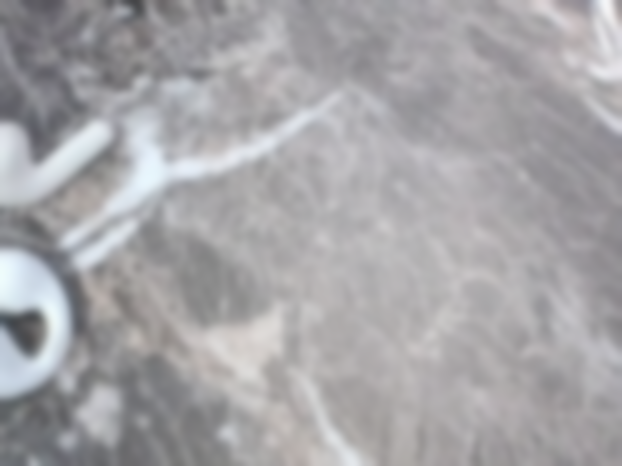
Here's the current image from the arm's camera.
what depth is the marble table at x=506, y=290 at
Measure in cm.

approximately 12.7 centimeters

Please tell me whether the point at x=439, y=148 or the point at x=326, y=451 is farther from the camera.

the point at x=439, y=148

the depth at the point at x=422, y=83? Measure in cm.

approximately 14.8 centimeters

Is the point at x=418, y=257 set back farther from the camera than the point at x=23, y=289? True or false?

true

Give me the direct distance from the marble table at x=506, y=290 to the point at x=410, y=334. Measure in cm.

approximately 2.3 centimeters

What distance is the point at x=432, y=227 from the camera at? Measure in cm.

approximately 13.1 centimeters

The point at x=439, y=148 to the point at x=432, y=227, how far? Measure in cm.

approximately 2.0 centimeters

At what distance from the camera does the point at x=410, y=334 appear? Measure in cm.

approximately 12.0 centimeters

